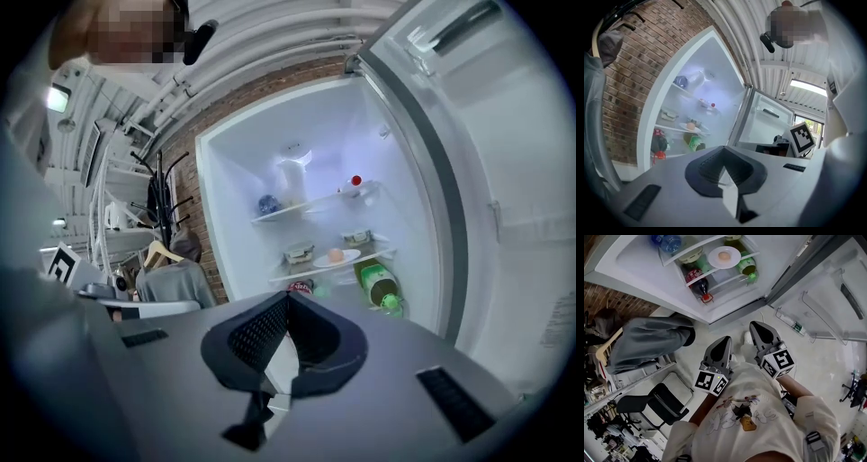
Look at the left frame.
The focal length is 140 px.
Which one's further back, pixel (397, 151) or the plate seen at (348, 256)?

the plate seen at (348, 256)

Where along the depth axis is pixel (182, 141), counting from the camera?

approx. 103.0 cm

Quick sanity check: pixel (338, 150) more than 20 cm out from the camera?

yes

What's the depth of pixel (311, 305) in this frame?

approx. 8.3 cm

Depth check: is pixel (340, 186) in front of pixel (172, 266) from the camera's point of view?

no

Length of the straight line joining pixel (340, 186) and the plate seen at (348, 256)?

approx. 39.2 cm

